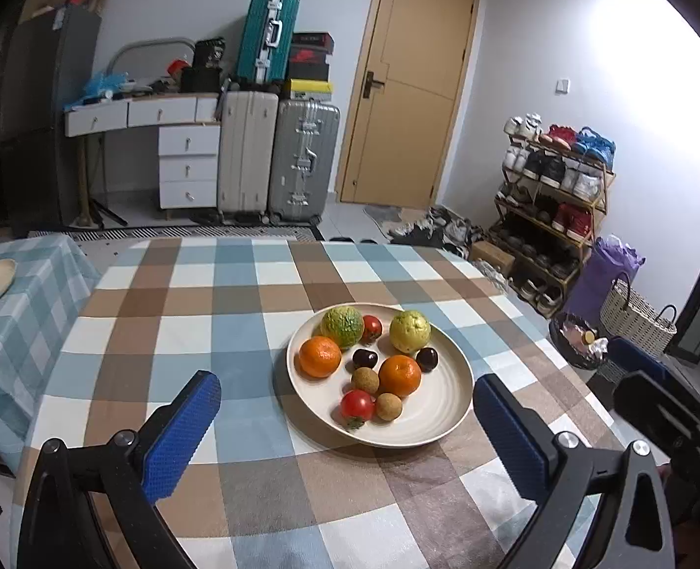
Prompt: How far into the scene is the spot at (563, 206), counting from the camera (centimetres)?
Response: It's about 128.2 centimetres away.

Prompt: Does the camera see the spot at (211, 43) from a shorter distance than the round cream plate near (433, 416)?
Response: Nope

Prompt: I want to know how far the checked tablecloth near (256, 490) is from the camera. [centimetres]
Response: That's 18.7 centimetres.

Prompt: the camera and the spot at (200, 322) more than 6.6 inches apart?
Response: Yep

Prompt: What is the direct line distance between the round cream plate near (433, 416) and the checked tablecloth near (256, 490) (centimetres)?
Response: Around 18.3 centimetres.

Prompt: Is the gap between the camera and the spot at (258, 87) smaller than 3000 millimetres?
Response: Yep

